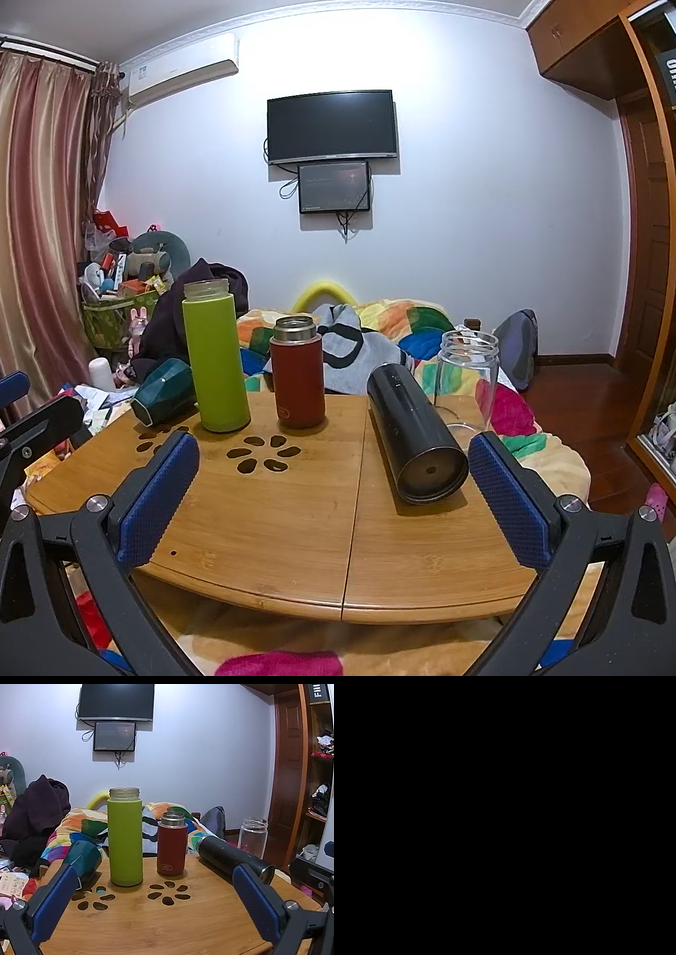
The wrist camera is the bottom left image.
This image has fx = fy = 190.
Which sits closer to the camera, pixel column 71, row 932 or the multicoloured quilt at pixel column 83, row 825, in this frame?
Pixel column 71, row 932.
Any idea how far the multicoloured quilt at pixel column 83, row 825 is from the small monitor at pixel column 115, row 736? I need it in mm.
Roughly 1137 mm.
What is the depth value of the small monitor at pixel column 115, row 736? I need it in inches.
Roughly 64 in.
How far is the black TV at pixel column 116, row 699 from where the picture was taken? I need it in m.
Roughly 1.52 m.
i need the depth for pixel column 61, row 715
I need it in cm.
Roughly 145 cm.
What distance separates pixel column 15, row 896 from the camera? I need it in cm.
Roughly 46 cm.
